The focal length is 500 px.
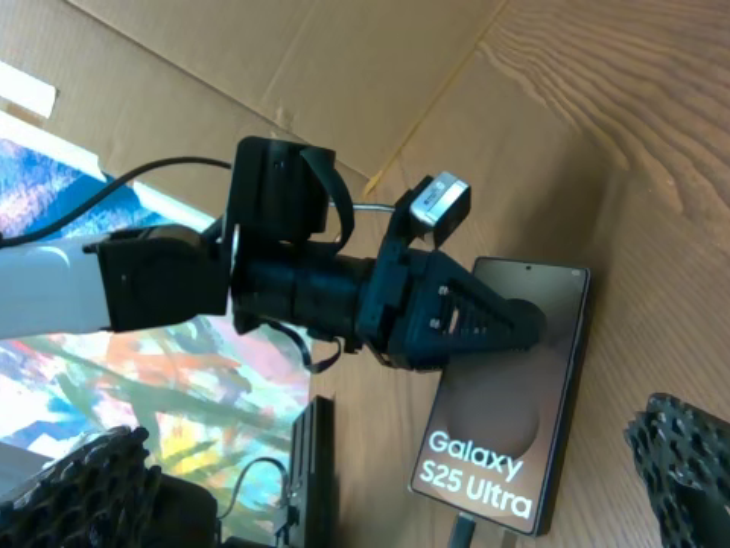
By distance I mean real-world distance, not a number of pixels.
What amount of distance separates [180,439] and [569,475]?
1.15m

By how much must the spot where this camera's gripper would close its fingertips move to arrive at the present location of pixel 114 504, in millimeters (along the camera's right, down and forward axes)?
(-46, 7, -6)

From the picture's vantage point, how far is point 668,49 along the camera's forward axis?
344 millimetres

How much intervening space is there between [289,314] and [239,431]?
3.232ft

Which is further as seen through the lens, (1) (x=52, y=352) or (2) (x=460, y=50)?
(1) (x=52, y=352)

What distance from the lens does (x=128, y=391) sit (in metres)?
1.13

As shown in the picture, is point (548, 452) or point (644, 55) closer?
point (548, 452)

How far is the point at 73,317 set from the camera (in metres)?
0.29

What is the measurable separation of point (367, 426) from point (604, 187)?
0.30 metres

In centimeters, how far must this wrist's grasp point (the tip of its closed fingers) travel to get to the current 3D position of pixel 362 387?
44.5

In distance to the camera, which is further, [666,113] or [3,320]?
[666,113]

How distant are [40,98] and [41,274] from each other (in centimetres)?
64.0

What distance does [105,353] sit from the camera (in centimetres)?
106.3

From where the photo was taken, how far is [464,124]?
0.61 meters

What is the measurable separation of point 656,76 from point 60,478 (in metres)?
0.41

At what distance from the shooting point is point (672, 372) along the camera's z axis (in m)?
0.24

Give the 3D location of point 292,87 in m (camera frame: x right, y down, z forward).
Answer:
(-0.110, -0.285, 0.755)

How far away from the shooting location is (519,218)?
414mm

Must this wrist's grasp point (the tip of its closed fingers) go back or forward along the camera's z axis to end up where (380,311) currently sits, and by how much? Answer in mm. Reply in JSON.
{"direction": "forward", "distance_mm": 196}

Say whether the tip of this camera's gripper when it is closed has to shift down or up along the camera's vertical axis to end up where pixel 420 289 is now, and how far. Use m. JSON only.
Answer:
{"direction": "up", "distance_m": 0.025}

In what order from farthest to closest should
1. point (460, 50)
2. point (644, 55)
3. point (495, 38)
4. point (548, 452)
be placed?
1. point (460, 50)
2. point (495, 38)
3. point (644, 55)
4. point (548, 452)

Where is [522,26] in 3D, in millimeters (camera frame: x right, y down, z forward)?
(190, -298, 586)

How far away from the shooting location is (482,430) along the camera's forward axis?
30.3 cm

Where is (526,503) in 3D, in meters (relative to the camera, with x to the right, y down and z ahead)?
(0.089, 0.126, 0.269)

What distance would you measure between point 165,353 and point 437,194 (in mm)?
905

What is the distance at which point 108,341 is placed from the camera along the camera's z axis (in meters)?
1.04

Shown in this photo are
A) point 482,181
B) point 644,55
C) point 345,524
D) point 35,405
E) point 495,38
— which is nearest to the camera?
point 644,55
